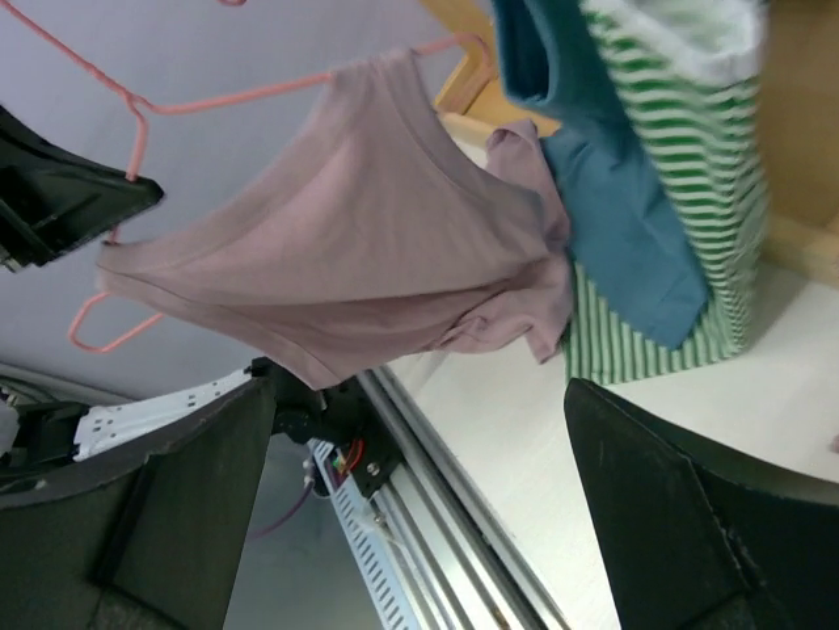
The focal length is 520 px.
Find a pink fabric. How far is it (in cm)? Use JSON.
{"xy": [374, 248], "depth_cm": 38.9}
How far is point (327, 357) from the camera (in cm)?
44.5
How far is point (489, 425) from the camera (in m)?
0.507
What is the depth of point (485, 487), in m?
0.482
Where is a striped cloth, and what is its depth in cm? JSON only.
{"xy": [688, 95], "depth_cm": 18.8}
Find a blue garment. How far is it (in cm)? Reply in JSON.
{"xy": [631, 246], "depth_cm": 44.7}
